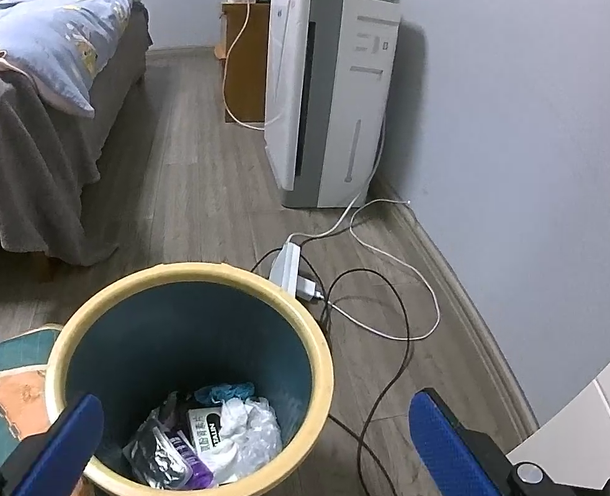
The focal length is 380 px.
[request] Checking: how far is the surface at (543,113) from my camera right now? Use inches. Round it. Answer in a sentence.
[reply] Its depth is about 19 inches.
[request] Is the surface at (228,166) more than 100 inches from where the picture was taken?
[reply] no
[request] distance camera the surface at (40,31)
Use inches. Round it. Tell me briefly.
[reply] Around 22 inches.
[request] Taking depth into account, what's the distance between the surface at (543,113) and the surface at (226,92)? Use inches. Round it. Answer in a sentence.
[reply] It's about 47 inches.
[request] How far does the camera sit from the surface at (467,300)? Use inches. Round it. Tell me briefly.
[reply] 28 inches, roughly.
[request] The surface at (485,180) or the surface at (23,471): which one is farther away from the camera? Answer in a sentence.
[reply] The surface at (485,180) is further away.
